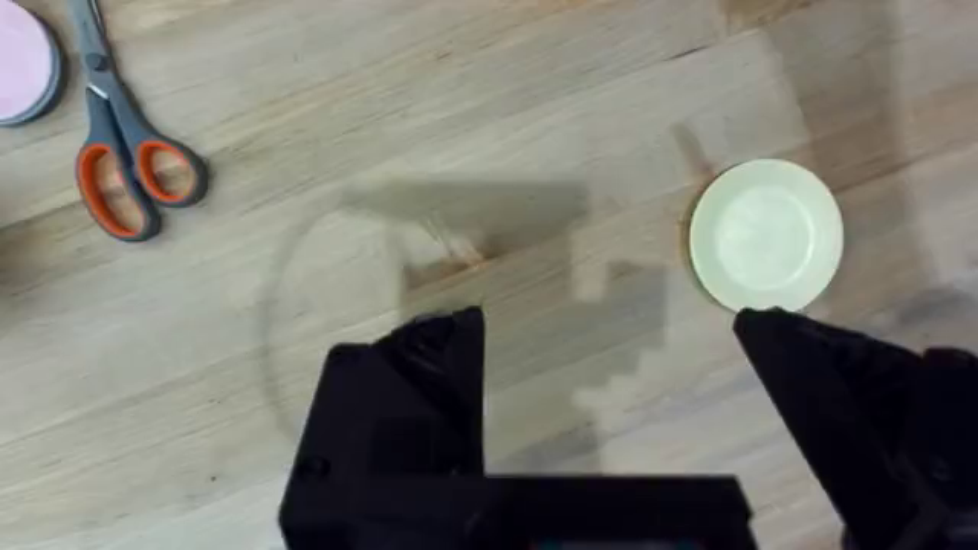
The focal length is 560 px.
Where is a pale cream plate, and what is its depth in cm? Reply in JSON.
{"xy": [766, 226], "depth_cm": 40.8}
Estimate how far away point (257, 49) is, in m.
0.385
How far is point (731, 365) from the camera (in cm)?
41.6
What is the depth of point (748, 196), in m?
0.406
